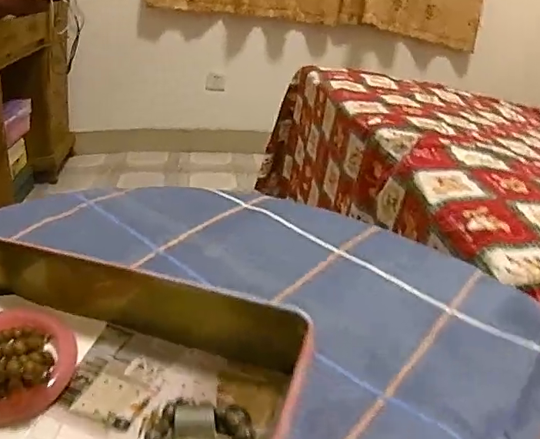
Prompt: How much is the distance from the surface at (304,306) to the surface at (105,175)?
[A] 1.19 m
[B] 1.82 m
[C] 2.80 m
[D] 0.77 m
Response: B

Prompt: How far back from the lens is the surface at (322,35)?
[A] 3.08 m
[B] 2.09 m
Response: B

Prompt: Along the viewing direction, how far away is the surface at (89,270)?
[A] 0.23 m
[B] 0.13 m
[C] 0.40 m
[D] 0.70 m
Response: A

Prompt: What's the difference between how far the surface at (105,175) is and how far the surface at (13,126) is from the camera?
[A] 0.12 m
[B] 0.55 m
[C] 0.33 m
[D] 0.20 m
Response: B

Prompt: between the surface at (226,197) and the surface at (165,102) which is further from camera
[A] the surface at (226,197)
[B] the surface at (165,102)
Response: B

